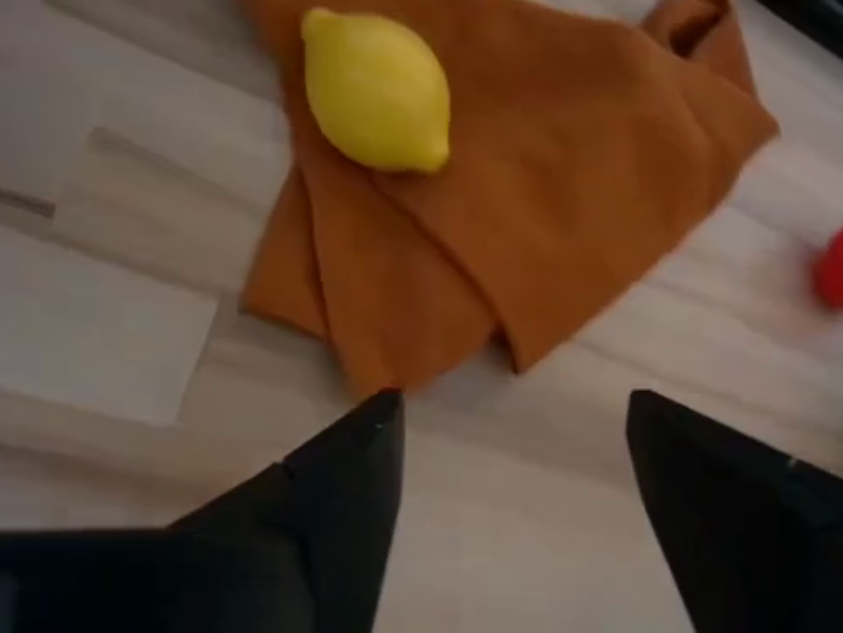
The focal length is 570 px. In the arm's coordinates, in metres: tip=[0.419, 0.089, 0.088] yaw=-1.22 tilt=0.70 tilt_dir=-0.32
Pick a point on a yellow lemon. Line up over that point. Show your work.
Yellow lemon: pixel (376, 88)
Where the gripper would land: (366, 425)
Offset right in the picture: about -0.012 m
Offset up in the picture: about 0.098 m
Picture right, in the arm's axes = (cos(yaw), sin(yaw)) = (cos(-1.22), sin(-1.22)) = (0.344, -0.939)
Picture up, in the arm's axes = (-sin(yaw), cos(yaw)) = (0.939, 0.344)
Move = offset right * picture right + offset up * picture up = -0.012 * (0.344, -0.939) + 0.098 * (0.939, 0.344) = (0.088, 0.045) m
New position = tip + move = (0.419, 0.089) + (0.088, 0.045) = (0.507, 0.134) m
Length of the move = sqrt(0.088^2 + 0.045^2) = 0.099 m
Already lined up (within 0.02 m)? 0.099 >= 0.02, so no
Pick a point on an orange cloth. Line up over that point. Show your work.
Orange cloth: pixel (533, 176)
Where the gripper would land: (366, 425)
Offset right in the picture: about 0.047 m
Offset up in the picture: about 0.085 m
Picture right, in the arm's axes = (cos(yaw), sin(yaw)) = (cos(-1.22), sin(-1.22)) = (0.344, -0.939)
Picture up, in the arm's axes = (-sin(yaw), cos(yaw)) = (0.939, 0.344)
Move = offset right * picture right + offset up * picture up = 0.047 * (0.344, -0.939) + 0.085 * (0.939, 0.344) = (0.096, -0.015) m
New position = tip + move = (0.419, 0.089) + (0.096, -0.015) = (0.515, 0.074) m
Length of the move = sqrt(0.096^2 + (-0.015)^2) = 0.097 m
Already lined up (within 0.02 m)? 0.097 >= 0.02, so no
